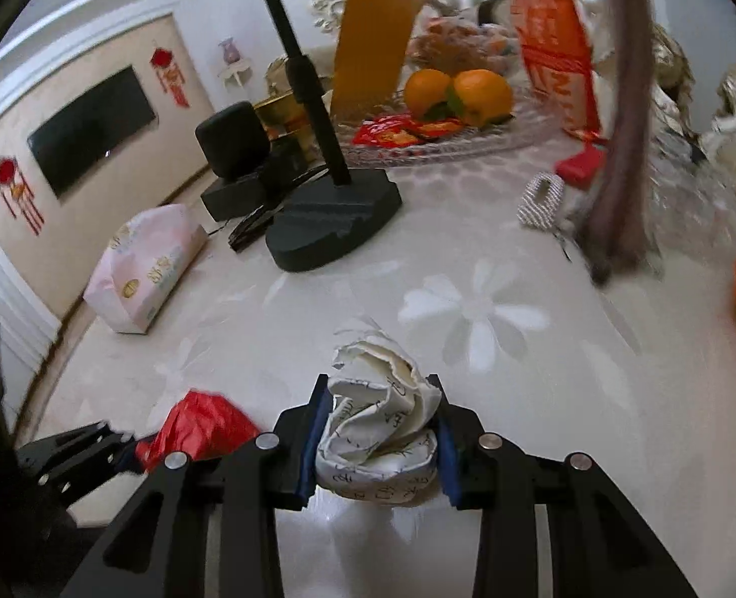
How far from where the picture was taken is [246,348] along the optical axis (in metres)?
0.18

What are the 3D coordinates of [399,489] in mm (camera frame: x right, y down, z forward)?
(9, 56, 78)

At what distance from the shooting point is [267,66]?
2.24m

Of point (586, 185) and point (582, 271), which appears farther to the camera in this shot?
point (586, 185)

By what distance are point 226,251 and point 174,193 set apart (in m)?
2.95

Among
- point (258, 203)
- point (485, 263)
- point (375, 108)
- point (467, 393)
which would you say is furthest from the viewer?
point (375, 108)

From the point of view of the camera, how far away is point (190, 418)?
0.11 meters

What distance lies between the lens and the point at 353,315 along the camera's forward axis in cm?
17.5

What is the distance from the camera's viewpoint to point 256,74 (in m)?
2.34

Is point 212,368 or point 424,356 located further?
point 212,368

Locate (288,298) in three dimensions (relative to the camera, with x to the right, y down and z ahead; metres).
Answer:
(-0.054, -0.001, 0.204)

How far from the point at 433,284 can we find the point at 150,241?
263mm

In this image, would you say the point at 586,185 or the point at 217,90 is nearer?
the point at 586,185

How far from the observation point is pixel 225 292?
0.766 feet

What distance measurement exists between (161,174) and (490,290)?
3.16 meters

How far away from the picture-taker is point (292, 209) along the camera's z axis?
249 millimetres

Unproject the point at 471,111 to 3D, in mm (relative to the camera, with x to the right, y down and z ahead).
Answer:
(107, -199, 270)

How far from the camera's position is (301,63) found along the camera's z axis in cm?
17.3

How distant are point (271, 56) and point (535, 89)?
298.6 cm

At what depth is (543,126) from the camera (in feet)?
0.79

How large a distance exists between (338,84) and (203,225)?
10.04 inches

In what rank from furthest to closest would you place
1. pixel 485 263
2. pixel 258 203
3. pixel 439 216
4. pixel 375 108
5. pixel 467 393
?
pixel 375 108, pixel 258 203, pixel 439 216, pixel 485 263, pixel 467 393

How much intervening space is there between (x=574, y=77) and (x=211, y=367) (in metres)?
0.42
